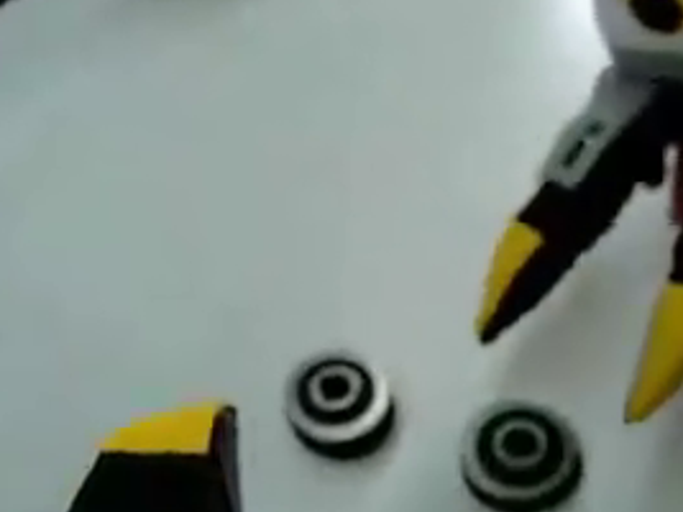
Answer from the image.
Input: camera to pixel (674, 482) distance pls
Output: 0.170 metres
Input: Pixel (124, 262) or pixel (164, 390): which one is farther away from the camera?
Output: pixel (124, 262)
Input: What distance separates pixel (592, 62) from the camera?
Output: 0.399 metres
Input: So how far away from us is pixel (643, 75) in this picture?
Output: 0.186 metres
Input: How far back from the lens is pixel (581, 144)?
Output: 0.199 metres
Input: In the actual world, pixel (674, 482) is how far from pixel (581, 144)?
Output: 0.143 metres
